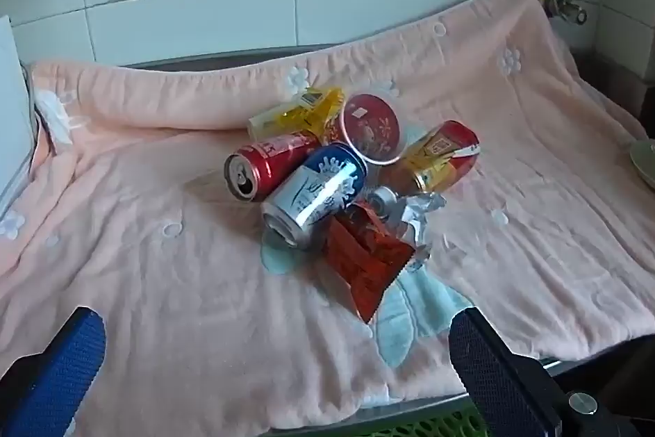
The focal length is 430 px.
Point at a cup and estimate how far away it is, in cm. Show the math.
Pixel: (370, 127)
Opposite edges: (339, 111), (405, 145)
Size in pixels = √((405 - 339)² + (145 - 111)²) = 74 px
True size ≈ 8.7 cm
Distance from the camera = focal length × true size / size in pixels = 430 × 8.7 / 74 = 50.6 cm
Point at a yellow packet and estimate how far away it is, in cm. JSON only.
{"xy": [299, 111], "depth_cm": 51.7}
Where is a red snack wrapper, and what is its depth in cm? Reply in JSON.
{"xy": [368, 260], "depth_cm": 35.4}
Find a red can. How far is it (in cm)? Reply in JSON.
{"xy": [266, 162], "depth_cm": 44.4}
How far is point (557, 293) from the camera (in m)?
0.356
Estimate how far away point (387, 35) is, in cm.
63.3
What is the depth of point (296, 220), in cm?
40.4
